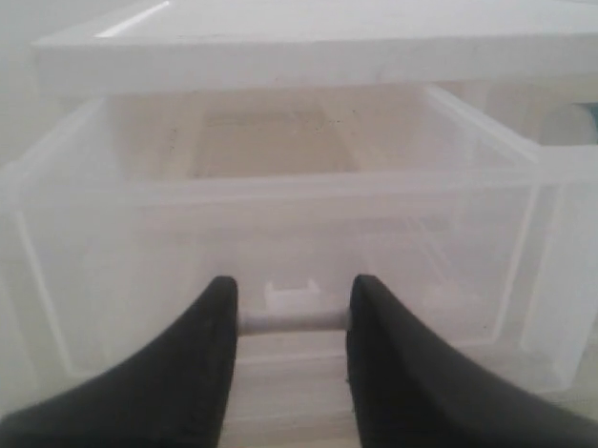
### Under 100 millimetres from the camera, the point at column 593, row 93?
no

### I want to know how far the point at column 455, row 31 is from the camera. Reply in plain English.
I'd estimate 185 millimetres.

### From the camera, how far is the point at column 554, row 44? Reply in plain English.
Close to 187 millimetres.

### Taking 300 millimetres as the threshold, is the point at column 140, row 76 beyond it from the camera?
no

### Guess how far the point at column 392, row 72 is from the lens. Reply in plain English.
The point at column 392, row 72 sits about 182 millimetres away.

